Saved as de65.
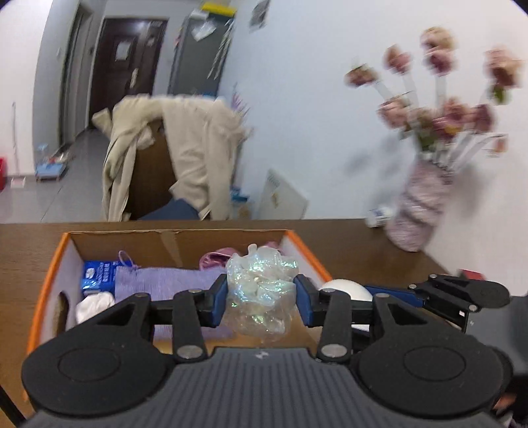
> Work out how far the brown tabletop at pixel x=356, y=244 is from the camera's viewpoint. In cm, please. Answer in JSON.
{"result_cm": 54.8}
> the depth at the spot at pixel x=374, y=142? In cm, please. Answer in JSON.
{"result_cm": 77.6}
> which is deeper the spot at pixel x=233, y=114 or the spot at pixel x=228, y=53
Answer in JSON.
{"result": "spot at pixel x=228, y=53"}
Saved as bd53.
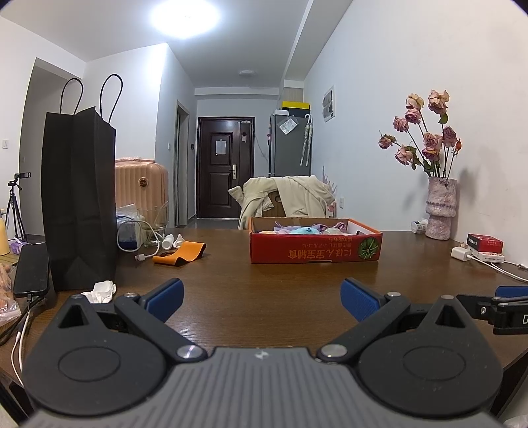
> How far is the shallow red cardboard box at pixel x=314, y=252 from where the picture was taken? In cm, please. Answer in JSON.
{"result_cm": 55.8}
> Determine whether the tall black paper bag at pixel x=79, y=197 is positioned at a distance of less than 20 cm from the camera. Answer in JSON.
{"result": false}
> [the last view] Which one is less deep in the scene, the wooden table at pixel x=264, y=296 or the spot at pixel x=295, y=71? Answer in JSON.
{"result": "wooden table at pixel x=264, y=296"}
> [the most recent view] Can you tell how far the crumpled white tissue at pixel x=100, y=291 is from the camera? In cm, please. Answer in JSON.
{"result_cm": 34.3}
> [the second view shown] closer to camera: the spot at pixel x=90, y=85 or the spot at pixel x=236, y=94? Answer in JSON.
{"result": "spot at pixel x=90, y=85"}
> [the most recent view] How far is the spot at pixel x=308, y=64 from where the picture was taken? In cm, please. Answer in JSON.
{"result_cm": 294.8}
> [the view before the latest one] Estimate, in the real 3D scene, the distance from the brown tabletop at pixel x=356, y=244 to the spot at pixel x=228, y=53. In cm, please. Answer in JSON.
{"result_cm": 262.0}
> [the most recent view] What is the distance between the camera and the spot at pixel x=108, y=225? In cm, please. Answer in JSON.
{"result_cm": 44.5}
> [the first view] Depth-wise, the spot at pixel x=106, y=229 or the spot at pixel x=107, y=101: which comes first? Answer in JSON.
{"result": "spot at pixel x=106, y=229"}
